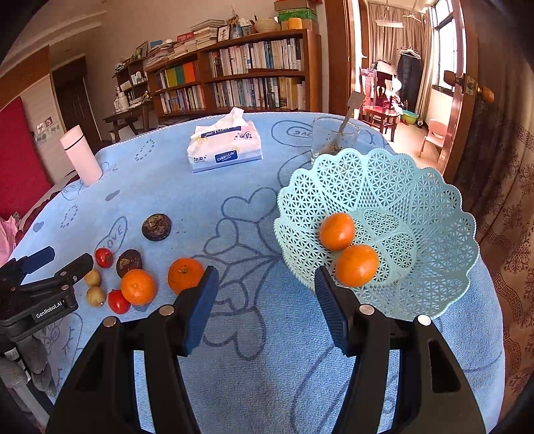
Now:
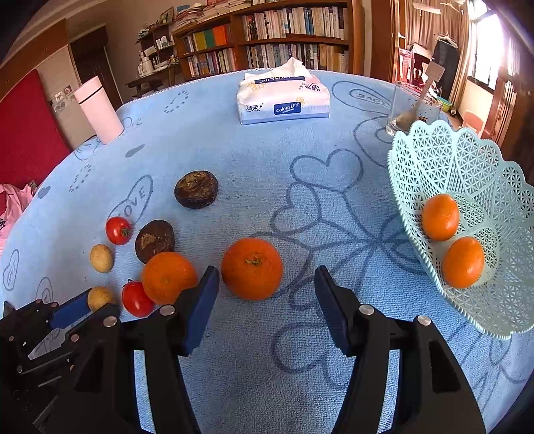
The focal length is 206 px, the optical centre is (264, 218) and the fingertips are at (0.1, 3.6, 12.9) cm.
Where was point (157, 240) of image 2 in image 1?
[130, 262]
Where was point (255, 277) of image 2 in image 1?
[184, 281]
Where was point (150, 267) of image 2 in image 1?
[125, 279]
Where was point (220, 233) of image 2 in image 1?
[171, 257]
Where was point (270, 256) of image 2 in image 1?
[194, 267]
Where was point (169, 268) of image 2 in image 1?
[137, 278]
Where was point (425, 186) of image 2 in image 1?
[332, 207]
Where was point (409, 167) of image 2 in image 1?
[312, 195]
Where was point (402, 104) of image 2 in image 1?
[319, 139]
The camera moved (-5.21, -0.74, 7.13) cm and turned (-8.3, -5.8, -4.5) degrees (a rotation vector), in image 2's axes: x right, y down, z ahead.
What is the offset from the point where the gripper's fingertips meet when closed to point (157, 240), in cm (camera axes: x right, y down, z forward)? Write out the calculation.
In image 1: (130, 262)
Lens distortion: too large to triangulate
Estimated depth ~ 14.2 cm
Right of the camera ~ -8.2 cm
Down from the camera ~ 1.7 cm
From the fingertips = (right, down, depth) - fingertips = (-8.2, 1.7, 14.2) - (0.1, 3.6, 12.9) = (-8.3, -1.9, 1.3) cm
Between the fingers? no
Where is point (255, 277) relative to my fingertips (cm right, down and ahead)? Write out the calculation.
In image 1: (184, 281)
Lens distortion: too large to triangulate
Estimated depth ~ 11.1 cm
Right of the camera = (x - centre x) * depth / focal length = (255 - 264) * 11.1 / 206 = -0.5 cm
Down from the camera = (y - centre y) * depth / focal length = (277 - 218) * 11.1 / 206 = 3.2 cm
From the fingertips = (right, down, depth) - fingertips = (-0.5, 3.2, 11.1) - (0.1, 3.6, 12.9) = (-0.6, -0.4, -1.8) cm
Between the fingers? yes
